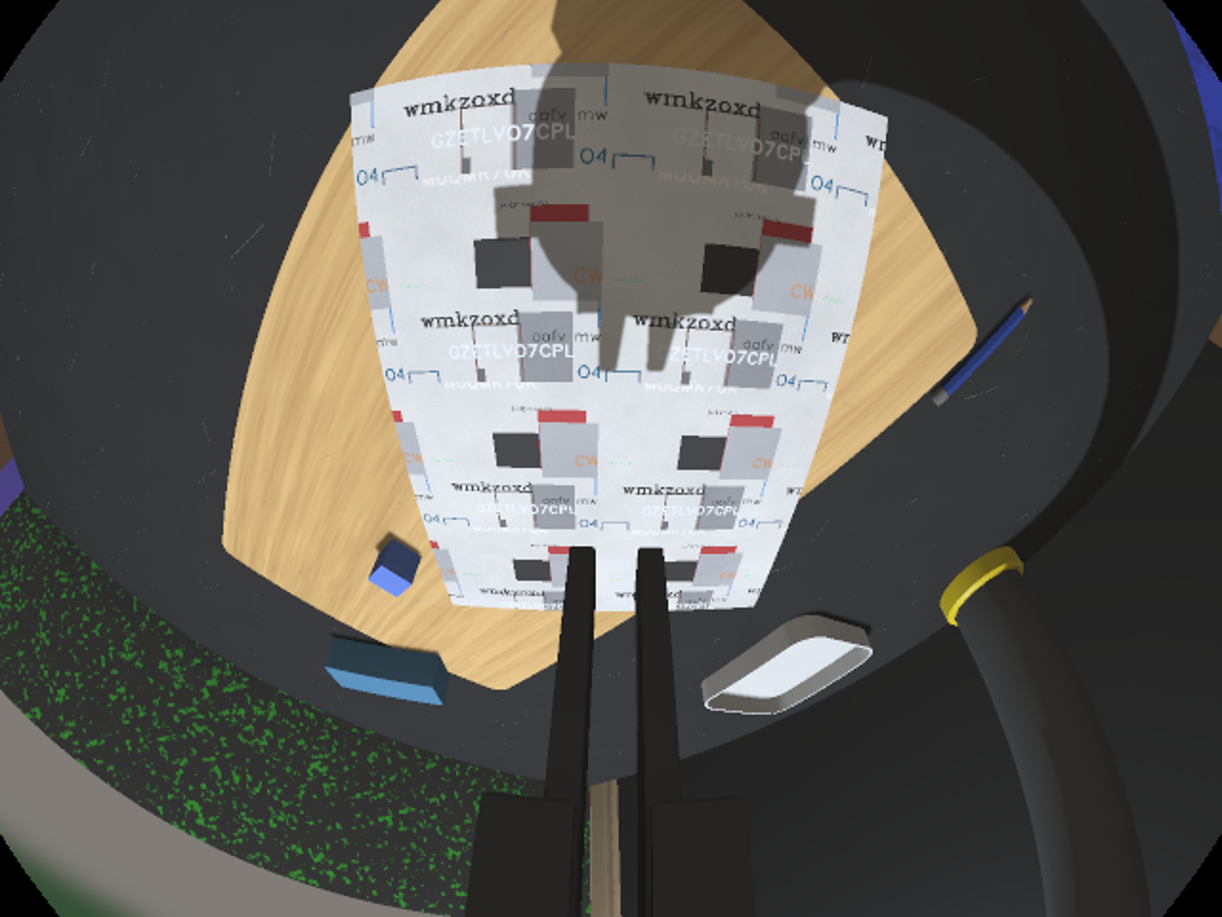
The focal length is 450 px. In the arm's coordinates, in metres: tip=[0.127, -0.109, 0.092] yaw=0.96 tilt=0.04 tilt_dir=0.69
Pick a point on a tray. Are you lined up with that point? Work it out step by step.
Tray: pixel (789, 669)
Where the gripper would land: (610, 415)
Gap right in the image ≈ 0.166 m
Gap up in the image ≈ -0.261 m
Image right, in the arm's axes = (cos(yaw), sin(yaw)) = (cos(0.96), sin(0.96)) = (0.574, 0.819)
Image up, in the arm's axes = (-sin(yaw), cos(yaw)) = (-0.819, 0.574)
Move = gap right * image right + gap up * image up = 0.166 * (0.574, 0.819) + (-0.261) * (-0.819, 0.574) = (0.309, -0.014) m
New position = tip + move = (0.127, -0.109) + (0.309, -0.014) = (0.436, -0.123) m
Distance to move = sqrt(0.309^2 + (-0.014)^2) = 0.309 m
Lined up (within 0.02 m)? 0.309 >= 0.02, so no
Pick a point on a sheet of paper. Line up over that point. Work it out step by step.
Sheet of paper: pixel (610, 316)
Where the gripper would land: (610, 415)
Gap right in the image ≈ -0.001 m
Gap up in the image ≈ 0.047 m
Image right, in the arm's axes = (cos(yaw), sin(yaw)) = (cos(0.96), sin(0.96)) = (0.574, 0.819)
Image up, in the arm's axes = (-sin(yaw), cos(yaw)) = (-0.819, 0.574)
Move = gap right * image right + gap up * image up = -0.001 * (0.574, 0.819) + 0.047 * (-0.819, 0.574) = (-0.039, 0.026) m
New position = tip + move = (0.127, -0.109) + (-0.039, 0.026) = (0.088, -0.083) m
Distance to move = sqrt((-0.039)^2 + 0.026^2) = 0.047 m
Lined up before the move (within 0.02 m)? 0.047 >= 0.02, so no
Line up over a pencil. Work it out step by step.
Pencil: pixel (982, 354)
Where the gripper would land: (610, 415)
Gap right in the image ≈ 0.193 m
Gap up in the image ≈ 0.046 m
Image right, in the arm's axes = (cos(yaw), sin(yaw)) = (cos(0.96), sin(0.96)) = (0.574, 0.819)
Image up, in the arm's axes = (-sin(yaw), cos(yaw)) = (-0.819, 0.574)
Move = gap right * image right + gap up * image up = 0.193 * (0.574, 0.819) + 0.046 * (-0.819, 0.574) = (0.073, 0.184) m
New position = tip + move = (0.127, -0.109) + (0.073, 0.184) = (0.200, 0.075) m
Distance to move = sqrt(0.073^2 + 0.184^2) = 0.198 m
Lined up before the move (within 0.02 m)? 0.198 >= 0.02, so no
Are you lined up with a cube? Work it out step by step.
Cube: pixel (394, 568)
Where the gripper would land: (610, 415)
Gap right in the image ≈ -0.126 m
Gap up in the image ≈ -0.088 m
Image right, in the arm's axes = (cos(yaw), sin(yaw)) = (cos(0.96), sin(0.96)) = (0.574, 0.819)
Image up, in the arm's axes = (-sin(yaw), cos(yaw)) = (-0.819, 0.574)
Move = gap right * image right + gap up * image up = -0.126 * (0.574, 0.819) + (-0.088) * (-0.819, 0.574) = (0.000, -0.154) m
New position = tip + move = (0.127, -0.109) + (0.000, -0.154) = (0.127, -0.263) m
Distance to move = sqrt(0.000^2 + (-0.154)^2) = 0.154 m
Lined up (within 0.02 m)? 0.154 >= 0.02, so no
